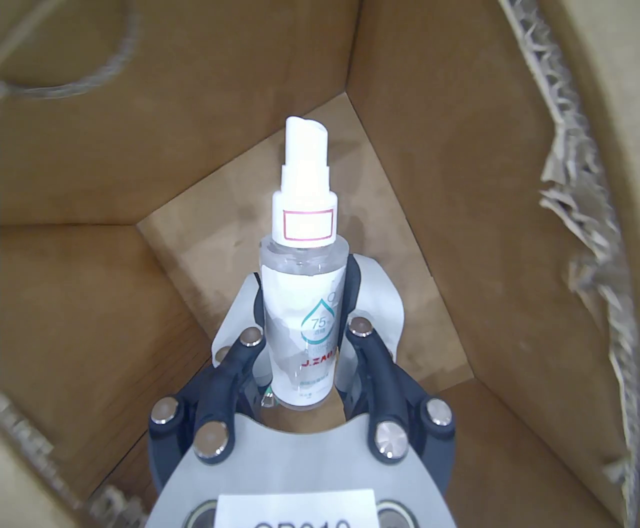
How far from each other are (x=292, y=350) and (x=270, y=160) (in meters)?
0.164

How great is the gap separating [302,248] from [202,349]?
192 millimetres

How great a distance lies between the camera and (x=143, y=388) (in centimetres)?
16.0

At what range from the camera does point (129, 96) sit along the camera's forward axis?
99 millimetres

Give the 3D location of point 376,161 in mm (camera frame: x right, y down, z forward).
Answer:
(52, -80, 208)

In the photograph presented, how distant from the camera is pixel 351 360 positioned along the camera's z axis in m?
0.082

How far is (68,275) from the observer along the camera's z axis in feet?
0.492

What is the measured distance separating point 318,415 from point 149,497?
0.518 ft

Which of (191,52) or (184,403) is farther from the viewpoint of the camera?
(191,52)

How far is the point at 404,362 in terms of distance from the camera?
0.768ft

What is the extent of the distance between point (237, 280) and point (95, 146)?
0.143 metres

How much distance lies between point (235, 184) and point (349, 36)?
0.137 m

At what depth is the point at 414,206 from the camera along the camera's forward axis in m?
0.185

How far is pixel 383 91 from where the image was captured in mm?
145

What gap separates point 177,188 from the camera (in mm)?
205

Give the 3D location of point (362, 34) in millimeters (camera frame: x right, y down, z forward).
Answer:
(27, -127, 133)

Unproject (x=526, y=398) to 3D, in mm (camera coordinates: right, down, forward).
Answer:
(140, 97, 151)

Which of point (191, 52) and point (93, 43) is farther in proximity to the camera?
point (191, 52)

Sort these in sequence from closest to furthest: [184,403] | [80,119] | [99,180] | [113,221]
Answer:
[184,403] < [80,119] < [99,180] < [113,221]

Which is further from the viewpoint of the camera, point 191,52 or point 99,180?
point 99,180

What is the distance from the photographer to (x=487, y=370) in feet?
0.639

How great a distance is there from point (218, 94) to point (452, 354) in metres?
0.280

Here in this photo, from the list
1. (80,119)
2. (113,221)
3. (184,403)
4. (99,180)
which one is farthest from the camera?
(113,221)
